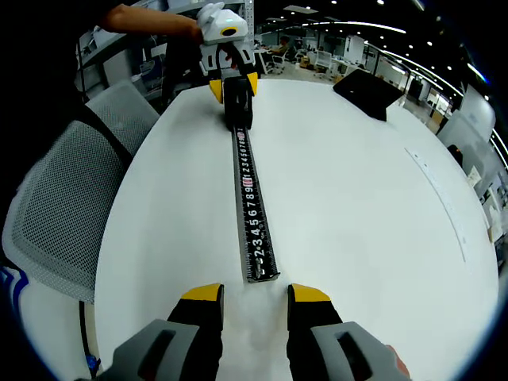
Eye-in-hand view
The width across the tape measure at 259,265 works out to 26 millimetres.
